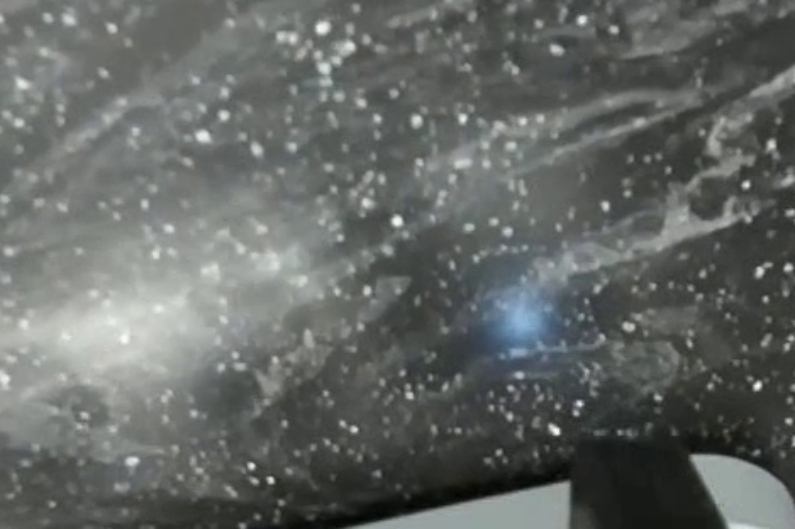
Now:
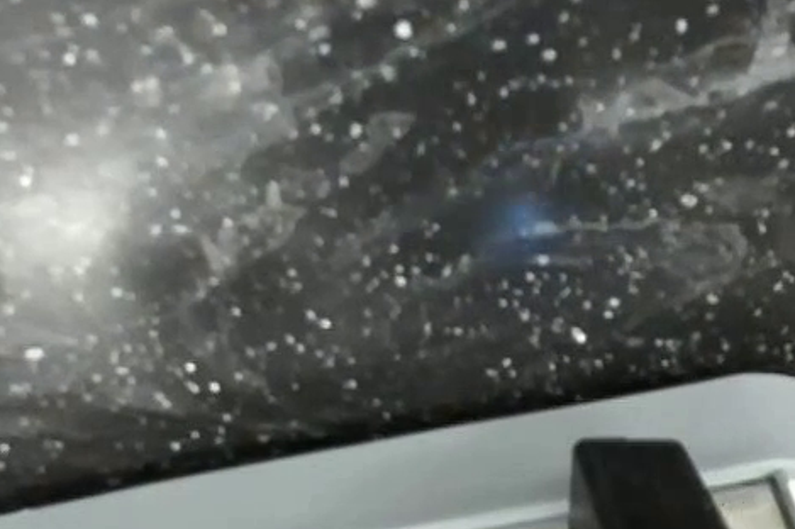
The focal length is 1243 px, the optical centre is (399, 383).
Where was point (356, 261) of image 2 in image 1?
[374, 383]
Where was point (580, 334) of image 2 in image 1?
[555, 429]
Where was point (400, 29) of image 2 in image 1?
[395, 221]
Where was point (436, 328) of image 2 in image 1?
[440, 428]
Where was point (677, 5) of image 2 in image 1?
[600, 193]
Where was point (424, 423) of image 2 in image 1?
[437, 501]
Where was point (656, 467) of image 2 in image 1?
on the gripper
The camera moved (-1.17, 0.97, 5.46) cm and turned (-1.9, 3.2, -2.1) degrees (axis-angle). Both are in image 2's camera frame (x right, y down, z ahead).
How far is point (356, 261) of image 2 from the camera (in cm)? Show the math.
Same point in image 1: (374, 383)
Lens distortion: small
Without the rotation = (374, 383) rotated by (1.9, -3.2, 2.1) degrees = (305, 340)
Parallax in y = 340 - 261 = 79 px
Pixels from centre = 340 - 383 = -43 px
Depth = (focal length · move down - pixels from centre · move ahead) / parallax = (1243 · 0.97 - (-43) · 5.46) / 79 = (1205.71 - (-234.78)) / 79 = 1440.49 / 79 = 18.2 cm
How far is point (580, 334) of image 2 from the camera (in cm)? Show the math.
Same point in image 1: (555, 429)
Lens distortion: small
Without the rotation = (555, 429) rotated by (1.9, -3.2, 2.1) degrees = (484, 392)
Parallax in x = 484 - 580 = -96 px
Pixels from centre = 484 - 399 = 85 px
Depth = (focal length · move right - pixels from centre · move ahead) / parallax = (1243 · (-1.17) - 85 · 5.46) / (-96) = (-1454.31 - 464.1) / (-96) = -1918.41 / (-96) = 20.0 cm
